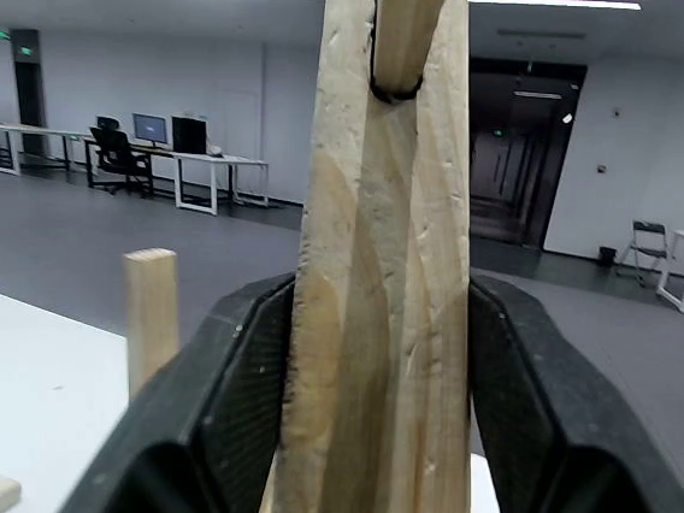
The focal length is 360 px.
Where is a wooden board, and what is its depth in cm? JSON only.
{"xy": [375, 448], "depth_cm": 8.1}
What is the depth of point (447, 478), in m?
0.080
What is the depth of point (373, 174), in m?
0.088
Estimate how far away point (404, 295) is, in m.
0.085
